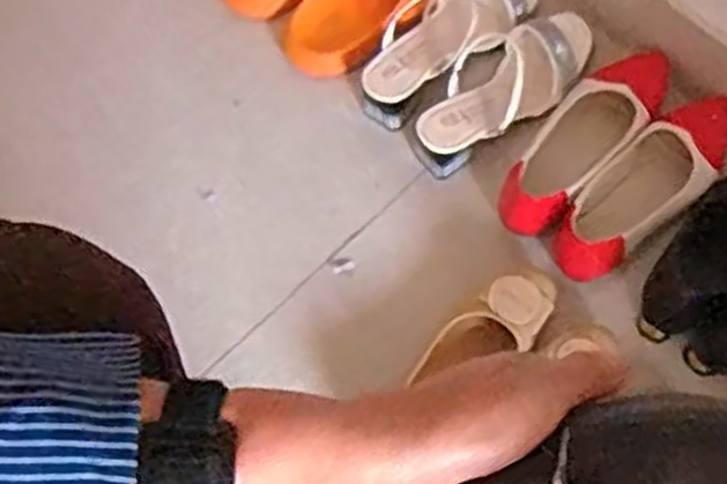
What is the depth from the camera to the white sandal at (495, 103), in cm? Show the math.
Edge pixels: (435, 159), (585, 21)
True size parallel to the image plane: about 21.0 cm
Size in pixels = sqrt((585 - 435)^2 + (159 - 21)^2) = 204 px
Focal length: about 920 px
Distance = focal length * true size / size in pixels = 920 * 21.0 / 204 = 94.7 cm
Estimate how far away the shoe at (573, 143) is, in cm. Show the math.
Edge pixels: (661, 51), (503, 225)
True size parallel to the image plane: about 23.9 cm
Size in pixels = sqrt((661 - 503)^2 + (225 - 51)^2) = 235 px
Distance = focal length * true size / size in pixels = 920 * 23.9 / 235 = 93.6 cm
